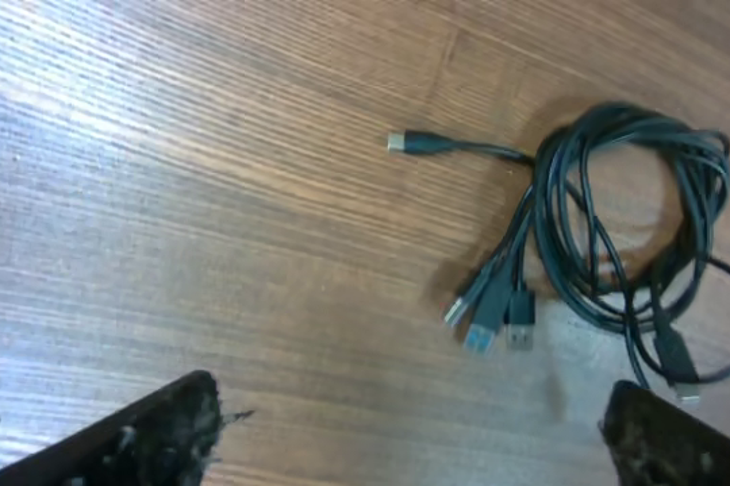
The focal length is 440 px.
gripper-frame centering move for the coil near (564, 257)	6.9 centimeters to the right / 2.4 centimeters down
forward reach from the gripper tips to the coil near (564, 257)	11.2 centimeters
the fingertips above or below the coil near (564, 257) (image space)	below
